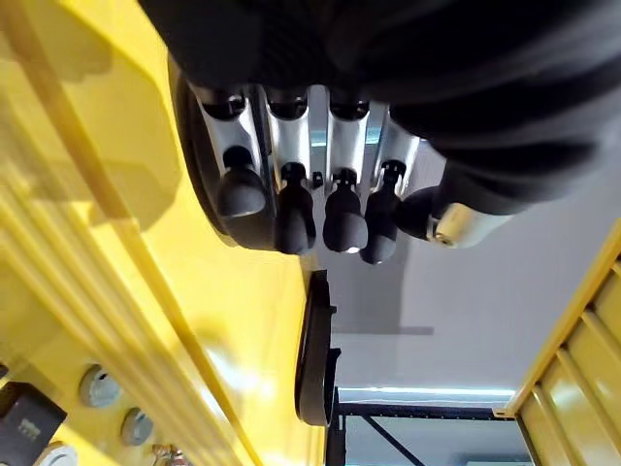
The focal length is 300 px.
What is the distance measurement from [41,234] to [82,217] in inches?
1.20

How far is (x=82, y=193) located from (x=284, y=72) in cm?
10.4

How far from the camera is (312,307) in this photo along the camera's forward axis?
0.53 metres

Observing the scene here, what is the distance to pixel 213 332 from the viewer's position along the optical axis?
20.6cm

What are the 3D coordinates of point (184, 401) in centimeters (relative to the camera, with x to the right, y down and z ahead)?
(-9.4, 10.7, 21.6)

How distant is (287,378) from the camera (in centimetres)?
42.2

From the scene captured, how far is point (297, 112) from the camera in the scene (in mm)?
110

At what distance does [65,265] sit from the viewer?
0.15 metres

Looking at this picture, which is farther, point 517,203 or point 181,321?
point 181,321

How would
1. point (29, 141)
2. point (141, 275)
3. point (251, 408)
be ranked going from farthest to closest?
point (251, 408), point (141, 275), point (29, 141)

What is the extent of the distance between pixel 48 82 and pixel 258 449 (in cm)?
32.5

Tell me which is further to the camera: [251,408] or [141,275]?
[251,408]

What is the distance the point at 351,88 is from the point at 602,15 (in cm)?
4.0

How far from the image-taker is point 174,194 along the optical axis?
0.531ft

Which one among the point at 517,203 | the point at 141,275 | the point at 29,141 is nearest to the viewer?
the point at 517,203

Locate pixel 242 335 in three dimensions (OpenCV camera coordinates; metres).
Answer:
(-0.063, 0.071, 0.255)

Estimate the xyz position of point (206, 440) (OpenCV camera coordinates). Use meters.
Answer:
(-0.091, 0.156, 0.250)

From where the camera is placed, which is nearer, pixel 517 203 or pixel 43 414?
pixel 517 203

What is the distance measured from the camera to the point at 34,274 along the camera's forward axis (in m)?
0.16

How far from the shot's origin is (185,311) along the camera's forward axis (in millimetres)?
174

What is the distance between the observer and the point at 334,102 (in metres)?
0.10

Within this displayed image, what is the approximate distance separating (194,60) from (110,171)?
7.9cm

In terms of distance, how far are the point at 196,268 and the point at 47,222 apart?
0.07m
